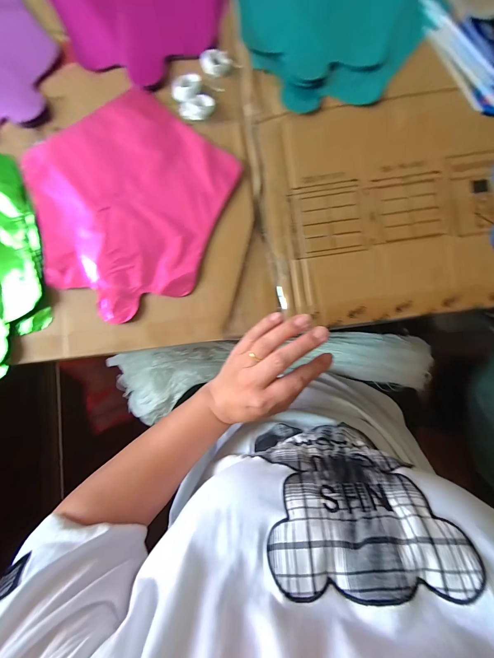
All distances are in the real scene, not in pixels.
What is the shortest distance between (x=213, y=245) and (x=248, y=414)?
0.613ft

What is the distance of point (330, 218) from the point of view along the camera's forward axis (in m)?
0.308

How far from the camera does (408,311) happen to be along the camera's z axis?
0.304 metres

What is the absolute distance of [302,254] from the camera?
309 millimetres

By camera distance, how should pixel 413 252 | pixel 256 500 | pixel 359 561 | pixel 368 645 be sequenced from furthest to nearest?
1. pixel 413 252
2. pixel 256 500
3. pixel 359 561
4. pixel 368 645

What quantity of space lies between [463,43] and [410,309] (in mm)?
305

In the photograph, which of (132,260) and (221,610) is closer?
(221,610)

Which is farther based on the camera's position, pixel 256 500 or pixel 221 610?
pixel 256 500

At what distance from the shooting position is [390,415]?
1.438 ft

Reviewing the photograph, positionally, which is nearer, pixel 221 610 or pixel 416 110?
pixel 221 610

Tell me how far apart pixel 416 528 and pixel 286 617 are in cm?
8.7

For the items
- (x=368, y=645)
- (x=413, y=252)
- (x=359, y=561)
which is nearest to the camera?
(x=368, y=645)

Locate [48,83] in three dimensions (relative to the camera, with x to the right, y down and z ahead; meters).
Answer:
(-0.239, -0.296, 0.331)

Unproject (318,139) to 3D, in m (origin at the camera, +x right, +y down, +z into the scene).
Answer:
(0.081, -0.214, 0.310)

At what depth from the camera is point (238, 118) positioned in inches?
12.46

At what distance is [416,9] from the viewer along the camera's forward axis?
0.320m

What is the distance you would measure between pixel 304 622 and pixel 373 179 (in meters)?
0.374

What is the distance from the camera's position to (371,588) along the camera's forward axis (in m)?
0.143

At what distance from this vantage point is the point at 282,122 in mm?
313

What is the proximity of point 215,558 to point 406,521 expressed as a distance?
11.6cm

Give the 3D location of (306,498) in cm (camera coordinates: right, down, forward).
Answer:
(3.9, 11.2, 18.1)

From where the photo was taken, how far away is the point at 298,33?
1.051 feet

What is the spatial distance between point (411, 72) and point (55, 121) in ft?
1.369
